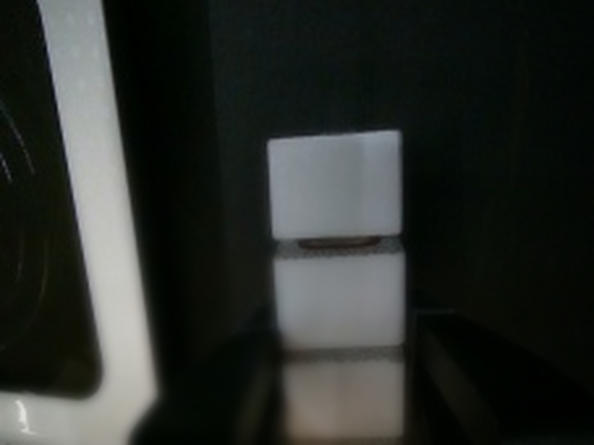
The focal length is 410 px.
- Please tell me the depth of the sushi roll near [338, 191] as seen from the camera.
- 10.9 centimetres
